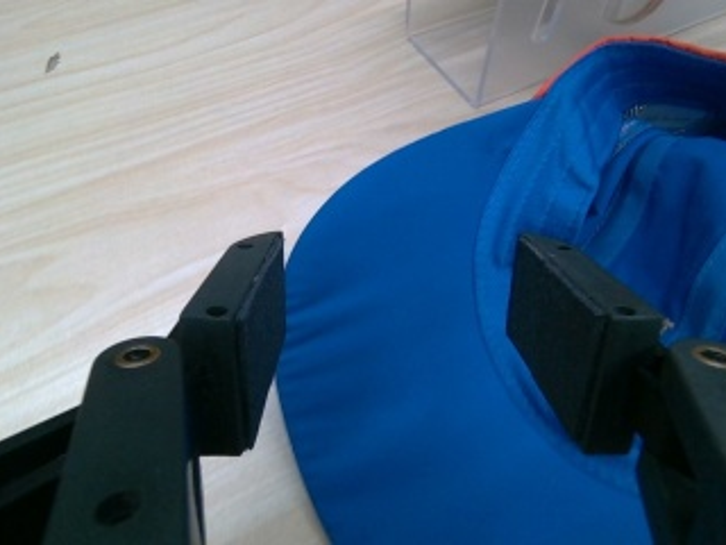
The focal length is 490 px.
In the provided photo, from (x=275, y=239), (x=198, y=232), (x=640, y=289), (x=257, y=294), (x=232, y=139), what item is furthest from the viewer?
(x=232, y=139)

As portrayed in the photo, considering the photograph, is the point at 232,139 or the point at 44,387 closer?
the point at 44,387

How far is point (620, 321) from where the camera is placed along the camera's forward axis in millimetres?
75

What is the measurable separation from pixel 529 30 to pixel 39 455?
0.708 feet

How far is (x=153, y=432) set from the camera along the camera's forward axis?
0.059 meters

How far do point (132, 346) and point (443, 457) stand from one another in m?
0.102

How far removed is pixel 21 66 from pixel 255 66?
118mm

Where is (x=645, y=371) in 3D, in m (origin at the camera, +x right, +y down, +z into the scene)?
(0.044, 0.015, 0.076)

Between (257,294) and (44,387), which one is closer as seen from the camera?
(257,294)

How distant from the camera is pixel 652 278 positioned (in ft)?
0.556

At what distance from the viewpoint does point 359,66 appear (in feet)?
0.817

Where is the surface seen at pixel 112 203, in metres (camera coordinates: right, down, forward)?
(-0.103, -0.028, 0.202)

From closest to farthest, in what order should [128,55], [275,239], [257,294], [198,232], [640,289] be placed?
1. [257,294]
2. [275,239]
3. [640,289]
4. [198,232]
5. [128,55]

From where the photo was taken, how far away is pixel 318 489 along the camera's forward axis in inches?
5.53

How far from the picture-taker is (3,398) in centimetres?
15.9

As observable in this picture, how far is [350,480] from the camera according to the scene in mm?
142

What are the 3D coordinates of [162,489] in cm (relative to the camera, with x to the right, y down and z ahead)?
(-2.1, 2.2, 5.1)

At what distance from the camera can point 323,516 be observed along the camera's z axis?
0.454ft

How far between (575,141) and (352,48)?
0.465 ft

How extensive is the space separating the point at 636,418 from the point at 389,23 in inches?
9.85

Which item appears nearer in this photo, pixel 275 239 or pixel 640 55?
pixel 275 239

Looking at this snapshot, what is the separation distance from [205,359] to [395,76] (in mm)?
205

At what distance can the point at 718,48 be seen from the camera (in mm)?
261
